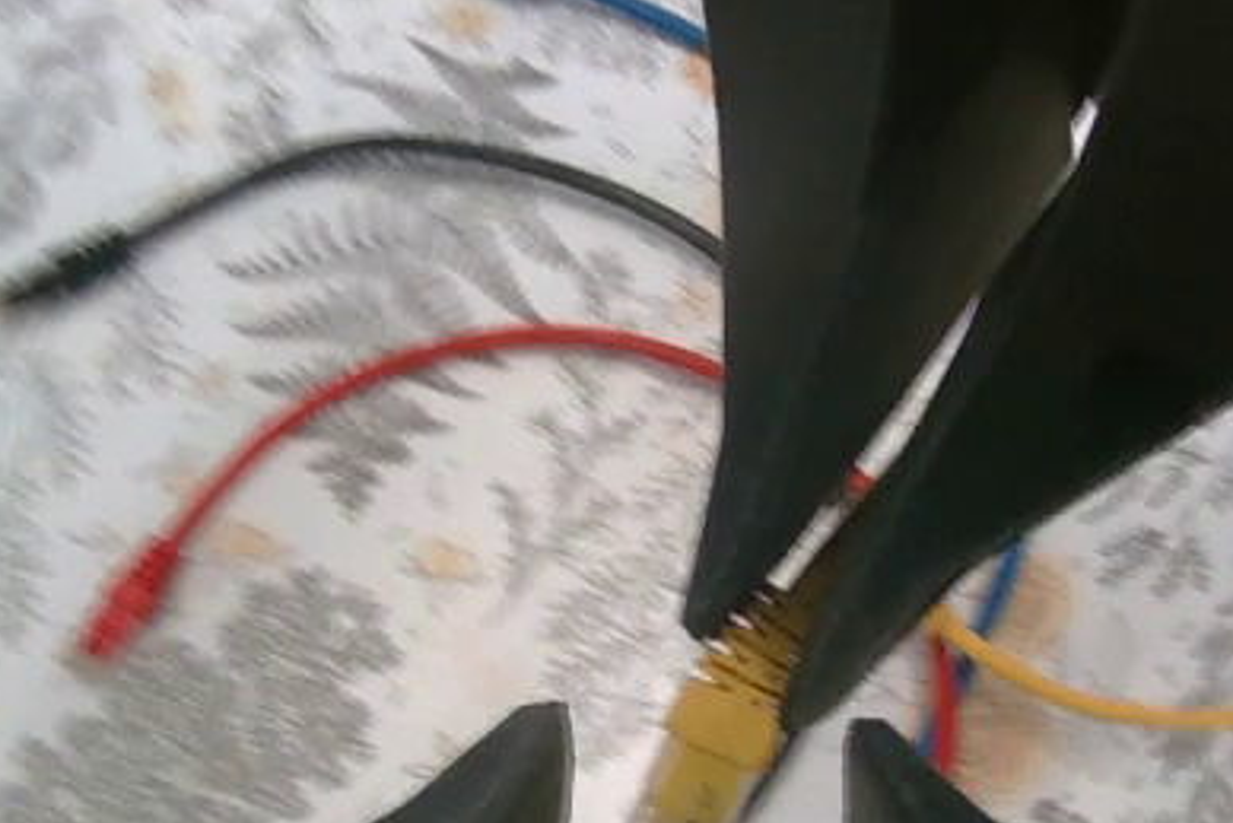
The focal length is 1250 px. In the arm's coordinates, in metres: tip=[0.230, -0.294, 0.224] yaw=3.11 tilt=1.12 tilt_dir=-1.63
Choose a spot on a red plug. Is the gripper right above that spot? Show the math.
Red plug: pixel (135, 602)
Where the gripper would land: (699, 744)
Gap right in the image ~ -0.149 m
Gap up in the image ~ 0.060 m
Image right, in the arm's axes = (cos(yaw), sin(yaw)) = (cos(3.11), sin(3.11)) = (-1.000, 0.032)
Image up, in the arm's axes = (-sin(yaw), cos(yaw)) = (-0.032, -1.000)
Move = gap right * image right + gap up * image up = -0.149 * (-1.000, 0.032) + 0.060 * (-0.032, -1.000) = (0.147, -0.065) m
Goal = tip + move = (0.230, -0.294) + (0.147, -0.065) = (0.377, -0.359) m
Distance to move = sqrt(0.147**2 + (-0.065)**2) = 0.161 m
Lined up (within 0.02 m)? 0.161 >= 0.02, so no
